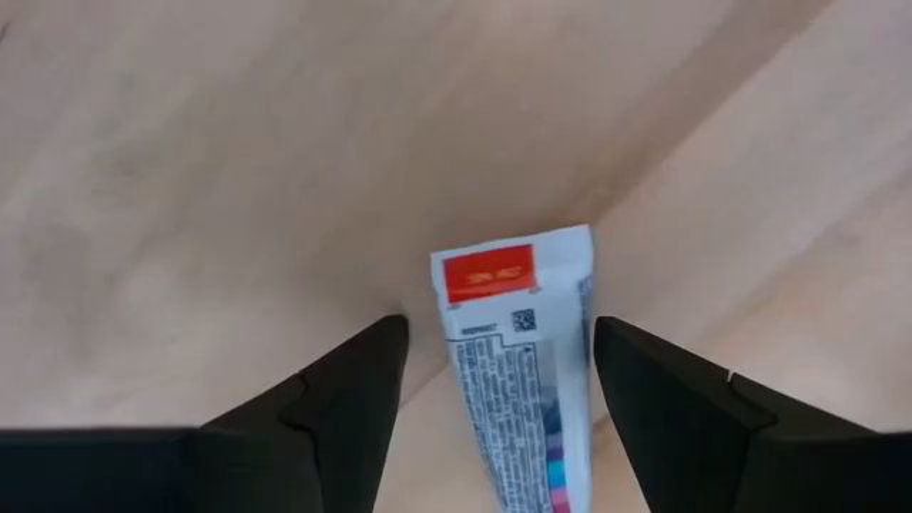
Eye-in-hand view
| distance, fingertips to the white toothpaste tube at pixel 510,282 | 0.8 in |
